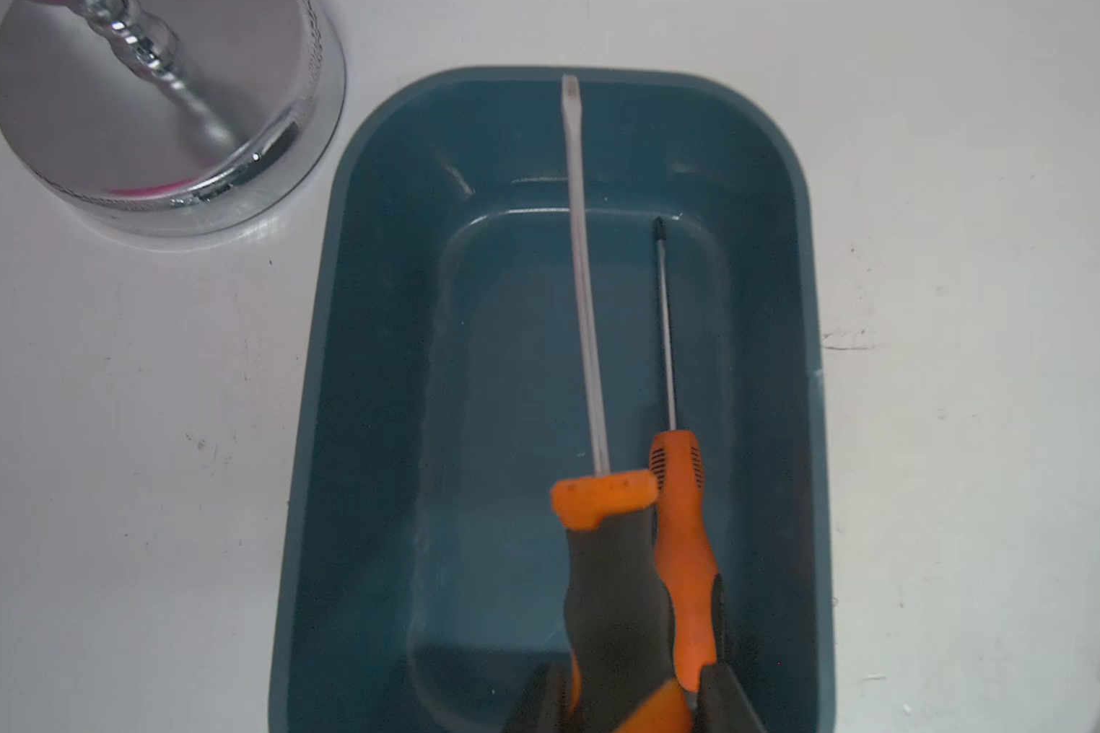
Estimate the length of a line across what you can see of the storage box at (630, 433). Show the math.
Actual size ≈ 17.0 cm
Edge pixels: (298, 437), (825, 432)
Size in the image = sqrt((825 - 298)^2 + (437 - 432)^2) = 527 px
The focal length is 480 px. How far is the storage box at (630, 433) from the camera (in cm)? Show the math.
Distance from the camera = focal length * actual size / size in the image = 480 * 17.0 / 527 = 15.5 cm
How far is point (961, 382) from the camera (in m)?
0.230
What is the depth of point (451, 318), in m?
0.224
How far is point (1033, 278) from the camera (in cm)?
24.0
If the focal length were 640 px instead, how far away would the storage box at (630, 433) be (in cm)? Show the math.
Distance from the camera = focal length * actual size / size in the image = 640 * 17.0 / 527 = 20.6 cm
